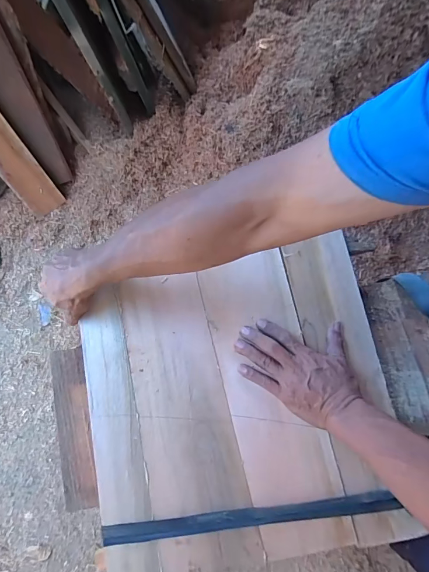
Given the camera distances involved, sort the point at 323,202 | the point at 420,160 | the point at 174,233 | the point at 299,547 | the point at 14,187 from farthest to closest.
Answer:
the point at 14,187
the point at 299,547
the point at 174,233
the point at 323,202
the point at 420,160

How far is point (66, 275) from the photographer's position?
0.418m

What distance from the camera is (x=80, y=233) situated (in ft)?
3.508

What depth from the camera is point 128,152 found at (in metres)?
1.034

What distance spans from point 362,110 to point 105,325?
1.257 ft

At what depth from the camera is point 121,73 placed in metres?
0.867

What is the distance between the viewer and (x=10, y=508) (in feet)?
2.691

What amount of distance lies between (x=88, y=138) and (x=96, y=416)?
949mm

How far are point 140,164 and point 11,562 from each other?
3.846 ft

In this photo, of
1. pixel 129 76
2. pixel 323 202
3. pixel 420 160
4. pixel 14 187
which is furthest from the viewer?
pixel 14 187

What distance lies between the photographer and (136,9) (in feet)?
2.530

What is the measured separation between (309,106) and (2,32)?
0.782 m

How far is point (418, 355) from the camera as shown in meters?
0.573

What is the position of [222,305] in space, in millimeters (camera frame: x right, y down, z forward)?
(7, 32, 516)

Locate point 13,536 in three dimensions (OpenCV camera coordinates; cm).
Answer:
(-54.2, 67.7, 80.1)

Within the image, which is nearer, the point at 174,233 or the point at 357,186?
the point at 357,186

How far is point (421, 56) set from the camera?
0.938 m

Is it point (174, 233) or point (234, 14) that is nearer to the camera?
point (174, 233)

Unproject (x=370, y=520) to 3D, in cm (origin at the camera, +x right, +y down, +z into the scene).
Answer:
(19.8, 30.7, 44.9)

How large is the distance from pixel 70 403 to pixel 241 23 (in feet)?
3.611

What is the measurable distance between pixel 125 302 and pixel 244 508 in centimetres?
31.9

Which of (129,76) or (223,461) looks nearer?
(223,461)

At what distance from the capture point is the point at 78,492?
449 millimetres
